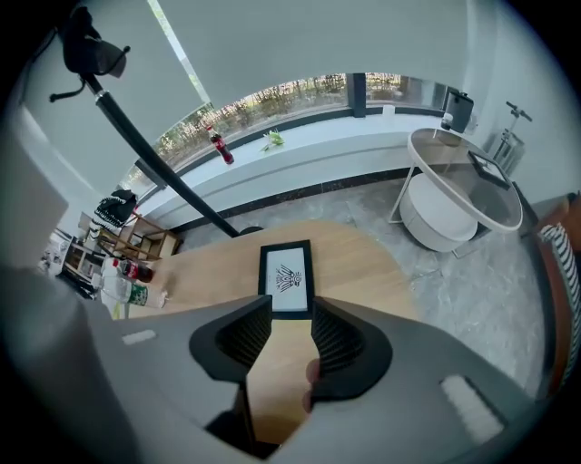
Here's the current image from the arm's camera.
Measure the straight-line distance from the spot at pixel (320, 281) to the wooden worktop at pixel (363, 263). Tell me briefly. Roughly 10.1 cm.
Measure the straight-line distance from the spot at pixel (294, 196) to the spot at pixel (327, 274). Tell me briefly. Roughly 82.1 cm.
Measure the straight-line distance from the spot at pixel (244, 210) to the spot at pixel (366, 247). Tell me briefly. Roughly 101.4 cm.
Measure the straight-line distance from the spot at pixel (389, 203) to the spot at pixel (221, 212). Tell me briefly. Roughly 131.7 cm.
